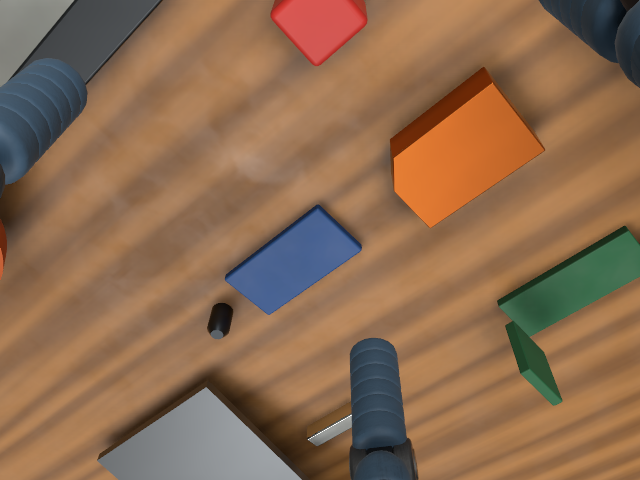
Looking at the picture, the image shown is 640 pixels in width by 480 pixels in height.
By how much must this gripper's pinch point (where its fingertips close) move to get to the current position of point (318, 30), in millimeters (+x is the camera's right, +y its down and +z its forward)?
(-3, -94, 167)

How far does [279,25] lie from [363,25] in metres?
0.046

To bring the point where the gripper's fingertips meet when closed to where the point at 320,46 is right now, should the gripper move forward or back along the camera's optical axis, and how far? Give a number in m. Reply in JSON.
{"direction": "forward", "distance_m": 0.172}

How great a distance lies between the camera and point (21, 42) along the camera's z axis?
4.060 feet

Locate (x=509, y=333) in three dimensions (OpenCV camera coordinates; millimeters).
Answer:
(142, 70, 457)

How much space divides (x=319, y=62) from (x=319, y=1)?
3.3cm

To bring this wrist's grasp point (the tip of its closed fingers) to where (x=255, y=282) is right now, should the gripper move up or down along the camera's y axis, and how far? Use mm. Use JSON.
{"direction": "down", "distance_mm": 53}

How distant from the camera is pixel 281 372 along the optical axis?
0.544 metres

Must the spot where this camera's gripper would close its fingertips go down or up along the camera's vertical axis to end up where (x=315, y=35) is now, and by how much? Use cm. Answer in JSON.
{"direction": "up", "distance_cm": 9.2}

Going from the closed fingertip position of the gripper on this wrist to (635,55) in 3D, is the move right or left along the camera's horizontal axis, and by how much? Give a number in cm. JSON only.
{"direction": "right", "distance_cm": 4.5}

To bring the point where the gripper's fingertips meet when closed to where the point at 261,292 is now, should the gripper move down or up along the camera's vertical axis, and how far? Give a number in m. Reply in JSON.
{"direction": "down", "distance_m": 0.061}

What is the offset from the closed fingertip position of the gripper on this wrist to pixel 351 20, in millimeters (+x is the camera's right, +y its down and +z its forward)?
(14, -98, 163)

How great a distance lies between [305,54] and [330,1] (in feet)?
0.104

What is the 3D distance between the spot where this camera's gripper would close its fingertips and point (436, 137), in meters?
0.230

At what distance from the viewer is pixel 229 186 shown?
0.436 meters

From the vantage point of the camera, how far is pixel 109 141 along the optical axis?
1.373 feet

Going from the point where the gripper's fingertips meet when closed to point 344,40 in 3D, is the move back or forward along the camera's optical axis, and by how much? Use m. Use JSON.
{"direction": "forward", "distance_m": 0.170}

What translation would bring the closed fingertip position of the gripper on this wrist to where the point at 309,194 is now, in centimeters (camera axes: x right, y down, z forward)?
(-1.0, -1.3, 27.3)

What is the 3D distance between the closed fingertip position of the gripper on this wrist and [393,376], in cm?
7.0

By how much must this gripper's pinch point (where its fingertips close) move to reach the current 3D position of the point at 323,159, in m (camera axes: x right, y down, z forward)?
(0.000, -0.036, 0.256)
